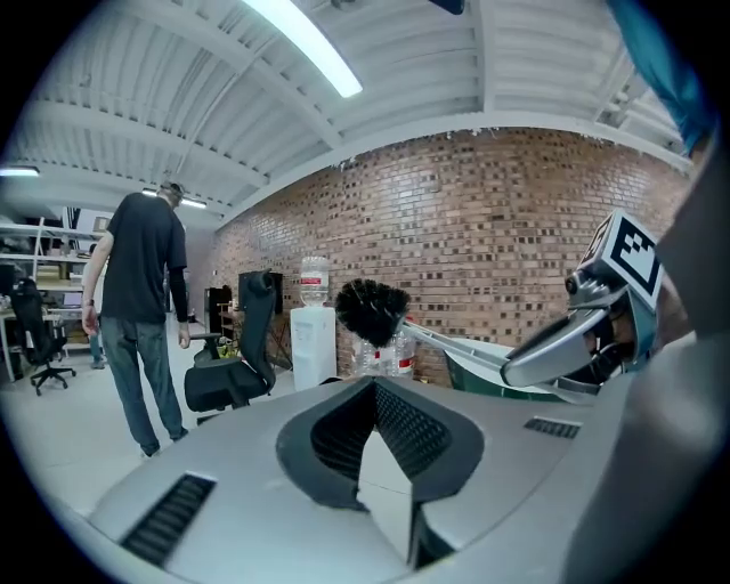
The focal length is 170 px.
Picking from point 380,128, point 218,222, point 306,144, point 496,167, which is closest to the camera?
point 496,167

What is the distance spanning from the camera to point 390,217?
145.3 centimetres

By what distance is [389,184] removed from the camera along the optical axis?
1.45 m

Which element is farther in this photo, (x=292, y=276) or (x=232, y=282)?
(x=232, y=282)

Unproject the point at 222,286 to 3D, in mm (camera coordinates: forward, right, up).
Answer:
(2915, -3037, 6)

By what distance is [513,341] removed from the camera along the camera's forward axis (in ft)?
3.39

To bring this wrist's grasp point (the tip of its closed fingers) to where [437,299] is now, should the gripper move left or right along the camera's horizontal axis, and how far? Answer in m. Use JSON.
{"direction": "right", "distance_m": 0.520}

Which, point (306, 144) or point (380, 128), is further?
point (306, 144)

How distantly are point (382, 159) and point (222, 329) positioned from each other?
324.0cm

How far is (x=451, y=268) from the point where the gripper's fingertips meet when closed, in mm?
1308

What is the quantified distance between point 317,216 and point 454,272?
1525 mm

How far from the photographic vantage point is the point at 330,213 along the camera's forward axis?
1.73 meters

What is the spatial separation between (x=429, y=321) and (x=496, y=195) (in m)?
1.15

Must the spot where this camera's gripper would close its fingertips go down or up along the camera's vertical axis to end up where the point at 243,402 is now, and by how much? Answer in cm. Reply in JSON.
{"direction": "down", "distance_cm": 57.7}

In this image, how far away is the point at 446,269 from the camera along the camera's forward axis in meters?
1.26

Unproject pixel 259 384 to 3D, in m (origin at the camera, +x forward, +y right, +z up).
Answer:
(0.847, -0.665, -0.590)

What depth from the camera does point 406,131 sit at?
1364 mm

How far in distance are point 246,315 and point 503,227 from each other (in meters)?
2.00

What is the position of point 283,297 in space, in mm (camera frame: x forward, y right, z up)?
(2036, -1096, -126)

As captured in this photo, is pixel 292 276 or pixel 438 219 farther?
pixel 292 276

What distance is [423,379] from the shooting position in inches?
51.83

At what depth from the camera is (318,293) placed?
147.6 centimetres

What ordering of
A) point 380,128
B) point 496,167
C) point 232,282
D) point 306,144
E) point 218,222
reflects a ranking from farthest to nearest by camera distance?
1. point 218,222
2. point 232,282
3. point 306,144
4. point 380,128
5. point 496,167

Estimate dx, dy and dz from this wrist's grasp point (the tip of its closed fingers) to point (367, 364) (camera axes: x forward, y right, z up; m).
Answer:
(1.162, -0.025, -0.551)

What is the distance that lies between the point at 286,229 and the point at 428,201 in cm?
172.0

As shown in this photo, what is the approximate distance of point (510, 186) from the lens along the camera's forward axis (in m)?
1.02

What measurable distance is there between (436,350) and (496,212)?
1190mm
